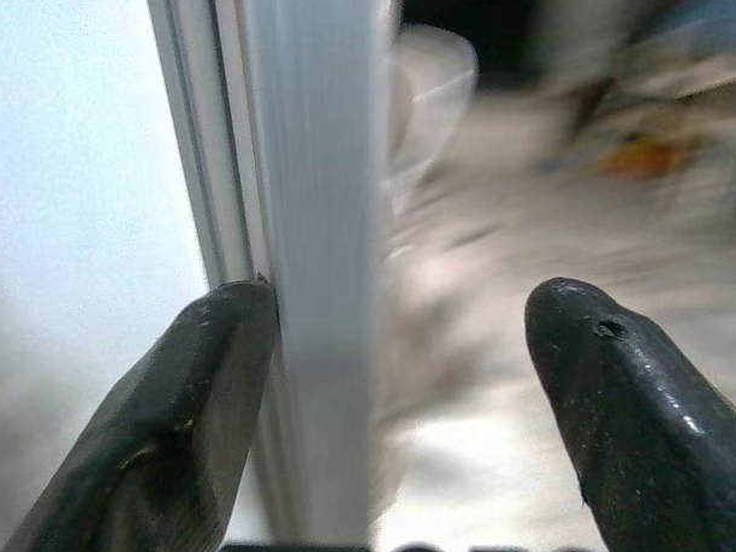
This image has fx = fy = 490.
1. Which one is less deep in the scene, the spot at (630, 449) or the spot at (536, 339)? Answer in a sentence.
Pretty sure it's the spot at (630, 449).
2. What is the depth value of the spot at (639, 502)? Tell me briefly.
6.4 centimetres from the camera.
3. depth of the spot at (251, 137)
Answer in a sentence.
The depth is 8.7 centimetres.
4. Depth reading at the spot at (597, 512)? Answer in a sentence.
It's about 7.4 centimetres away.
5. depth of the spot at (249, 131)
Tell me briefly.
8.7 centimetres, roughly.
6. In this photo, does the spot at (613, 401) lie less than 5.3 centimetres from the point the shot was taken from?
no
